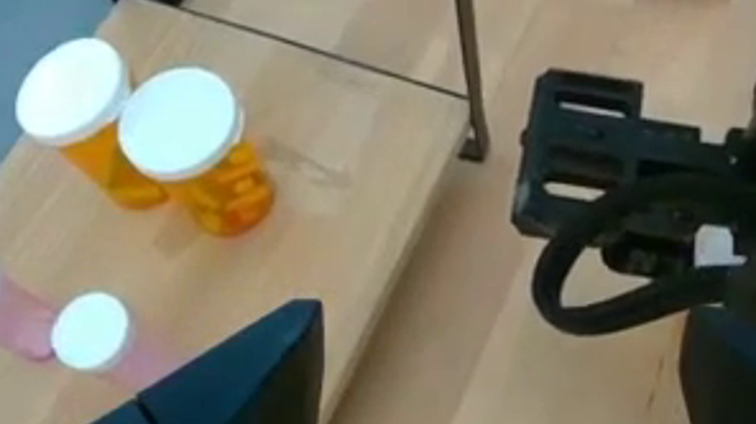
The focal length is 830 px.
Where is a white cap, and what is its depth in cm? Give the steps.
Location: (182, 113)
Edges: (136, 167), (223, 80)
Span in the image = √((223 − 136)² + (167 − 80)²) = 123 px
Real span ≈ 4.5 cm
Distance = focal length × real span ÷ span in the image = 830 × 4.5 ÷ 123 = 30.4 cm
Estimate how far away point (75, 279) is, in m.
0.36
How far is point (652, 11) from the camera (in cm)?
44.7
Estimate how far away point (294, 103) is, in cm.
38.5
